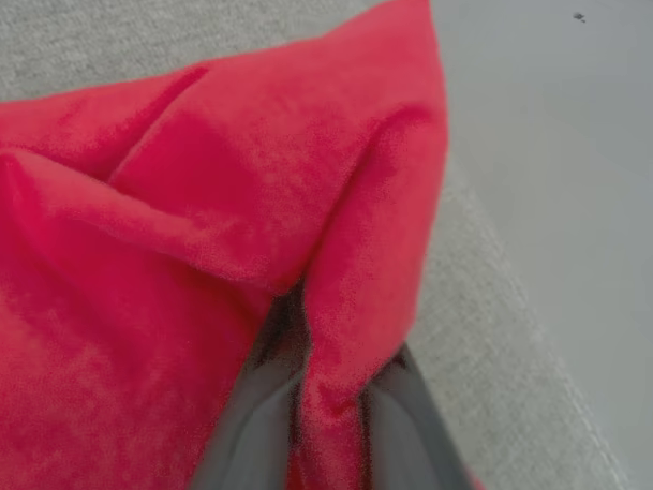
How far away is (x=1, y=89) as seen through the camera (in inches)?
5.08

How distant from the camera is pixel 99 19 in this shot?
14.3 cm

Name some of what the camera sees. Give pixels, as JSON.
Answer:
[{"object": "garment", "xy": [11, 326]}]

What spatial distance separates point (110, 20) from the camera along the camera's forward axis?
144mm

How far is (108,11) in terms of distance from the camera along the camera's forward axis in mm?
145

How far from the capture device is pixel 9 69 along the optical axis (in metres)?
0.131

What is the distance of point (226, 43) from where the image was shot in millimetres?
154
